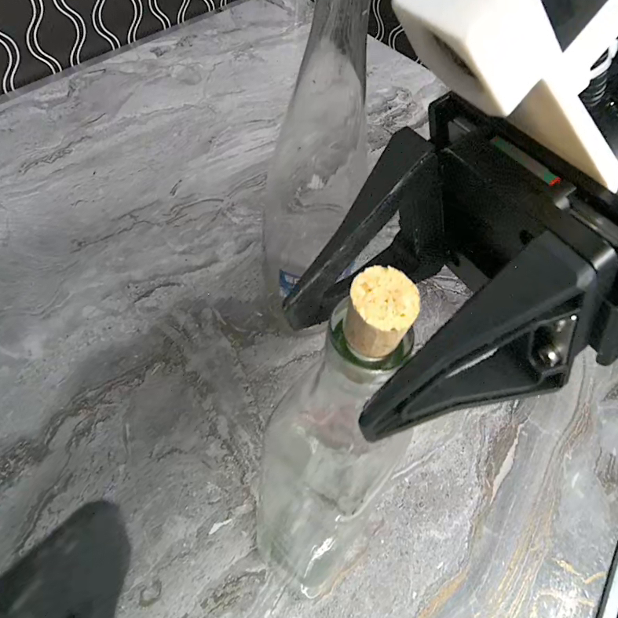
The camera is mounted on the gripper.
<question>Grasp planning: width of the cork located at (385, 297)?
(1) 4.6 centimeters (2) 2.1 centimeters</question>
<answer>2</answer>
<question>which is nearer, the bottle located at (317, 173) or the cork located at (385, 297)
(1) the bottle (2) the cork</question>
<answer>2</answer>
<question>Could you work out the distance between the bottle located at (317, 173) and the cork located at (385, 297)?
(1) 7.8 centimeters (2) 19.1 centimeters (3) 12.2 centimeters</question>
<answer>2</answer>
